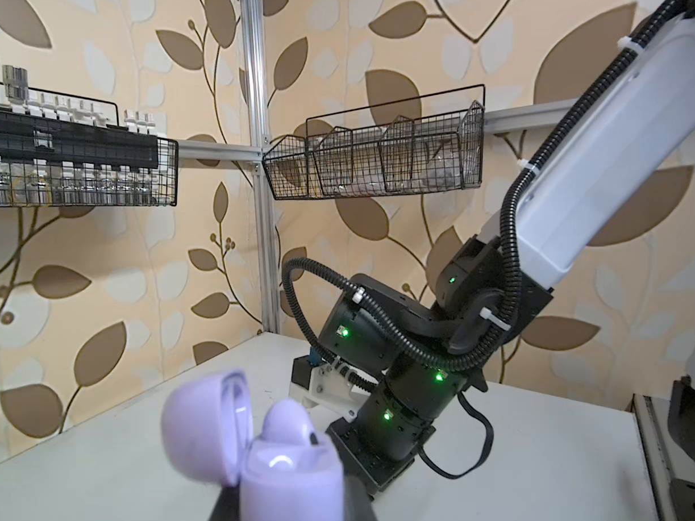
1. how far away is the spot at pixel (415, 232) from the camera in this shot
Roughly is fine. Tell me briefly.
Depth: 79cm.
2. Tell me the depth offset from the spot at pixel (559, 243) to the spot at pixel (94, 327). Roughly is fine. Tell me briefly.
My estimate is 28cm.
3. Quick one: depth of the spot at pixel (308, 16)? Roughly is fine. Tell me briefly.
About 83cm.
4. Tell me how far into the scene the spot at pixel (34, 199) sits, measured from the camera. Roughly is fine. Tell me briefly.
That's 38cm.
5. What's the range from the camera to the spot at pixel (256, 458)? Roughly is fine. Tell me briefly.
The spot at pixel (256, 458) sits about 7cm away.
